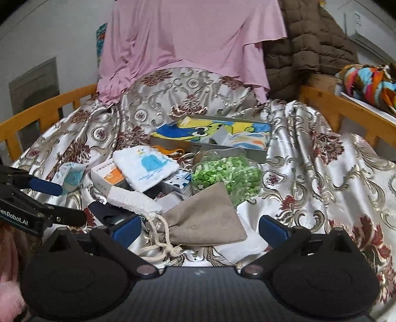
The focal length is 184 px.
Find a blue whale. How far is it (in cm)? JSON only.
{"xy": [147, 167], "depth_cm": 35.7}
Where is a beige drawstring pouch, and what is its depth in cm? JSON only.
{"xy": [205, 215], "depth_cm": 27.4}
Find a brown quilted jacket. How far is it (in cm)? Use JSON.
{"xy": [309, 44], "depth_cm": 53.2}
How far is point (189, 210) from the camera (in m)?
0.269
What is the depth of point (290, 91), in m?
0.743
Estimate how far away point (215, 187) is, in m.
0.292
